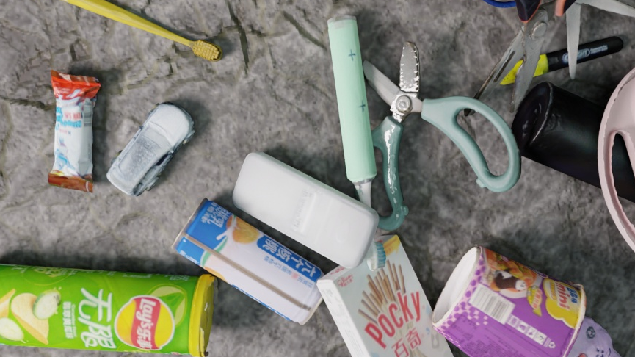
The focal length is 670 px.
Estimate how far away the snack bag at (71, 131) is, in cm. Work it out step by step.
Edge pixels: (75, 75), (67, 188)
Physical size parallel to the image plane ≈ 9.9 cm
Size in pixels = sqrt((75 - 67)^2 + (188 - 75)^2) = 113 px
Depth = focal length * physical size / size in pixels = 670 * 9.9 / 113 = 58.7 cm
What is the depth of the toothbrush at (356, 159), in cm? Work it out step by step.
Edge pixels: (342, 17), (374, 270)
Physical size parallel to the image plane ≈ 22.2 cm
Size in pixels = sqrt((374 - 342)^2 + (270 - 17)^2) = 255 px
Depth = focal length * physical size / size in pixels = 670 * 22.2 / 255 = 58.3 cm
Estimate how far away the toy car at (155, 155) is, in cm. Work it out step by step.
Edge pixels: (182, 109), (119, 190)
Physical size parallel to the image plane ≈ 9.0 cm
Size in pixels = sqrt((182 - 119)^2 + (190 - 109)^2) = 103 px
Depth = focal length * physical size / size in pixels = 670 * 9.0 / 103 = 58.5 cm
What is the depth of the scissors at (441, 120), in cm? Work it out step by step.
Edge pixels: (405, 43), (403, 220)
Physical size parallel to the image plane ≈ 15.3 cm
Size in pixels = sqrt((405 - 403)^2 + (220 - 43)^2) = 177 px
Depth = focal length * physical size / size in pixels = 670 * 15.3 / 177 = 57.9 cm
